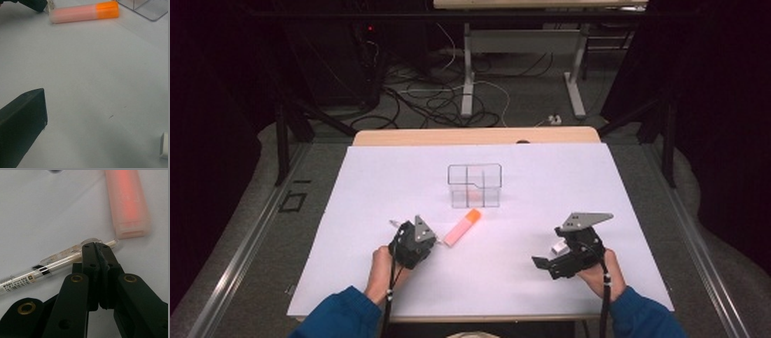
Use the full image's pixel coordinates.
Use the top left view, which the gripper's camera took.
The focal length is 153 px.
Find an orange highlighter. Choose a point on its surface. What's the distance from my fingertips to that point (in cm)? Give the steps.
Where the fingertips would meet: pixel (117, 92), depth ≈ 11.2 cm
Orange highlighter: pixel (84, 12), depth ≈ 24.4 cm
Forward = object depth - fingertip depth = 24.4 - 11.2 = 13.2 cm
Right of the fingertips ≈ -4.3 cm
Down from the fingertips ≈ -12.1 cm
Straight-line distance = sqrt(forward^2 + right^2 + down^2) = sqrt(13.2^2 + (-4.3)^2 + (-12.1)^2) = 18.4 cm
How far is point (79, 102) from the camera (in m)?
0.178
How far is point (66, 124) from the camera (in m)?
0.166
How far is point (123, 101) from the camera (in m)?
0.172
